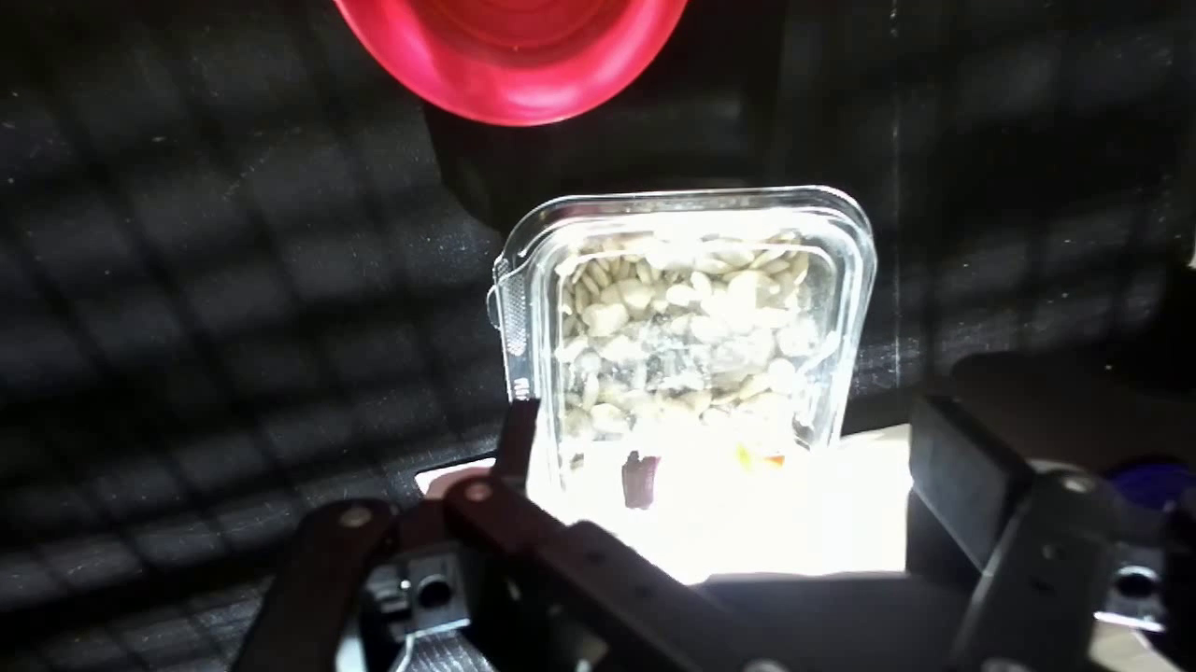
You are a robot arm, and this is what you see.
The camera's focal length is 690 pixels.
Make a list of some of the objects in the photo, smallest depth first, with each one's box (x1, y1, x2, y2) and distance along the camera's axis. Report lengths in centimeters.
1. red bowl: [335, 0, 686, 126]; 26.7 cm
2. clear plastic container: [490, 187, 876, 580]; 29.9 cm

